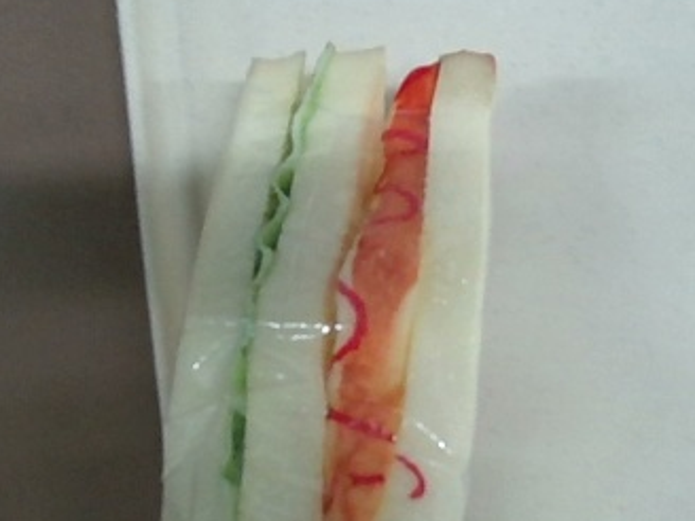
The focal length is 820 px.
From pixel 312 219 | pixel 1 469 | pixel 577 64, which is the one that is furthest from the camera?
pixel 1 469

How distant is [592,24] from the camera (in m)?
0.195

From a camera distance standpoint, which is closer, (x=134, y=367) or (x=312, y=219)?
(x=312, y=219)

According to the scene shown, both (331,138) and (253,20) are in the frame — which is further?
(253,20)

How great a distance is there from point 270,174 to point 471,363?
2.02 inches

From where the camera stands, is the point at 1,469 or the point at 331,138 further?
the point at 1,469

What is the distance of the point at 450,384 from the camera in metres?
0.128

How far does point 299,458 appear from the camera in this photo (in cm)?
11.9

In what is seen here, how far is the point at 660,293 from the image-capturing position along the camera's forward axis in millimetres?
204

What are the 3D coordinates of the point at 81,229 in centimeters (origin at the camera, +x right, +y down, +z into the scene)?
(-6.5, -0.7, 21.0)

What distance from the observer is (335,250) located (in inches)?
5.37

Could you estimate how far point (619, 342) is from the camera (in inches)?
8.11

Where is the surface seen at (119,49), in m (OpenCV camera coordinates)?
(-0.054, -0.050, 0.203)

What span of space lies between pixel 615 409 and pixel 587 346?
1.9 centimetres

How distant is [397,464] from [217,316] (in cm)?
3.8

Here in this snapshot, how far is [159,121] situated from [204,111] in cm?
1.1

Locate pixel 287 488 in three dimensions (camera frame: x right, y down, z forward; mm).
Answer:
(-8, 32, 117)

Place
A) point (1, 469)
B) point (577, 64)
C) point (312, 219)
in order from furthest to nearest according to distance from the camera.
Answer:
1. point (1, 469)
2. point (577, 64)
3. point (312, 219)

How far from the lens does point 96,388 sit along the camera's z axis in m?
0.216

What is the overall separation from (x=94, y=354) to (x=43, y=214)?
0.121 ft

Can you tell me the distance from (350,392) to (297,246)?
0.027 m

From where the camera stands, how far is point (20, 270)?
0.212m

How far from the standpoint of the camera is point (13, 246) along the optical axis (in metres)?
0.212
